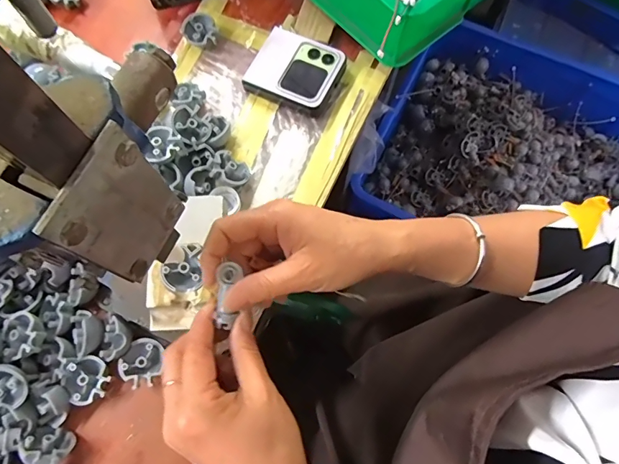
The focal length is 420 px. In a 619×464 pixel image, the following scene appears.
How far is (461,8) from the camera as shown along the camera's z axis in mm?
461

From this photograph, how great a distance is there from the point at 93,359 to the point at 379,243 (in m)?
0.26

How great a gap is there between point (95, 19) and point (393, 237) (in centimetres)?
45.3

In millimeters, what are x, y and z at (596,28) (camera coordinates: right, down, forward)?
(689, -489, 1007)

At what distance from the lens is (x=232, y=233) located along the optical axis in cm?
27.6

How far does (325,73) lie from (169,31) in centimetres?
21.6

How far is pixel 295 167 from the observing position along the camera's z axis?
417 mm

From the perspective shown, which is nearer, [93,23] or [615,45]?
[93,23]

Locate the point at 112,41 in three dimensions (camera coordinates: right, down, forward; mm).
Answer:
(-223, -216, 474)

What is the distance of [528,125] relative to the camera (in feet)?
2.88

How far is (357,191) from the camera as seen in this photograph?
31.98 inches

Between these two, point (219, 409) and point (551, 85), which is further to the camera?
point (551, 85)

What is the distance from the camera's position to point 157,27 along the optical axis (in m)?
0.50

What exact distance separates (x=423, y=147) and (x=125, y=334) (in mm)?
758

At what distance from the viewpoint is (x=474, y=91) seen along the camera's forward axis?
96.5 centimetres

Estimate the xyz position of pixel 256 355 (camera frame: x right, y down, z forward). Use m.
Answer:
(-0.034, 0.080, 0.267)

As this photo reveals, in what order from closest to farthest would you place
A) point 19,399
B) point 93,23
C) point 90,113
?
point 90,113
point 19,399
point 93,23

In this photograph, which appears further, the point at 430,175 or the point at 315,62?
the point at 430,175

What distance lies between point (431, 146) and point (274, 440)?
2.626 feet

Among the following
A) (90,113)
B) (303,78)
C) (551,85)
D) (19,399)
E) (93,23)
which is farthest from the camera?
(551,85)

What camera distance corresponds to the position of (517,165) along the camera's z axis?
2.692 feet

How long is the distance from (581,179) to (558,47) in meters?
0.41

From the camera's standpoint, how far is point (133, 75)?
21.2 centimetres
